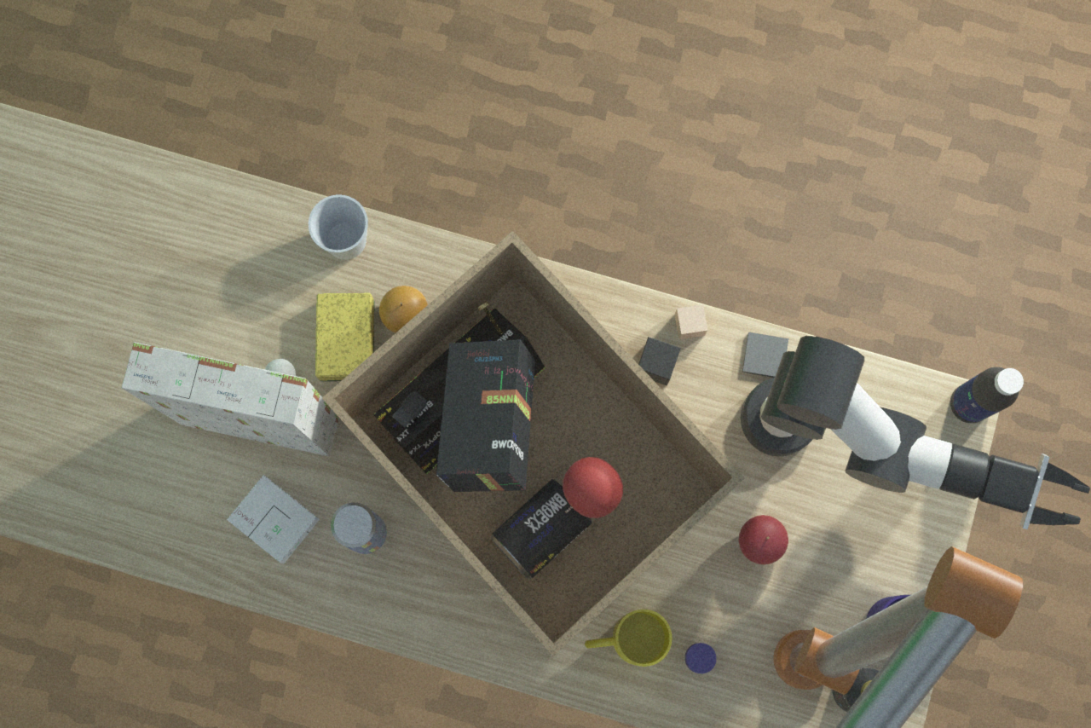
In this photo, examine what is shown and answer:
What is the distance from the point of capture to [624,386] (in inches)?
73.51

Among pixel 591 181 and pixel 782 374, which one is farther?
pixel 591 181

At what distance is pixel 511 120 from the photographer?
9.525 ft

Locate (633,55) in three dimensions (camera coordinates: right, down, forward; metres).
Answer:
(0.173, -0.606, 2.929)

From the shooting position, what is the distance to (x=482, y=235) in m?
2.860

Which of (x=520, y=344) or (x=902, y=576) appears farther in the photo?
(x=902, y=576)

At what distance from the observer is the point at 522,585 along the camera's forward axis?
1862mm

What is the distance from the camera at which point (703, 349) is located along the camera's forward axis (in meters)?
1.922

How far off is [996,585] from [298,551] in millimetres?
959

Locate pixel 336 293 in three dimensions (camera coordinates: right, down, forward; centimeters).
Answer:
(-26.7, -9.0, 189.8)

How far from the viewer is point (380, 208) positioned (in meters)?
2.869

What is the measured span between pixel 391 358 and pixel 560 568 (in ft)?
1.118

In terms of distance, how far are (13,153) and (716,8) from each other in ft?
4.894

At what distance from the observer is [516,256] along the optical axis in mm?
1813

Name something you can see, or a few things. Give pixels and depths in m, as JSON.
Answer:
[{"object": "box", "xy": [232, 398], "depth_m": 1.626}, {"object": "bottle", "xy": [986, 394], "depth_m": 1.781}]

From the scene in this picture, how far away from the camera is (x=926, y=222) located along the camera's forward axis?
286.8 cm

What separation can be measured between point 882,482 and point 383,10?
1.628m

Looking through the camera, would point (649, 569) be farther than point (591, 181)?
No
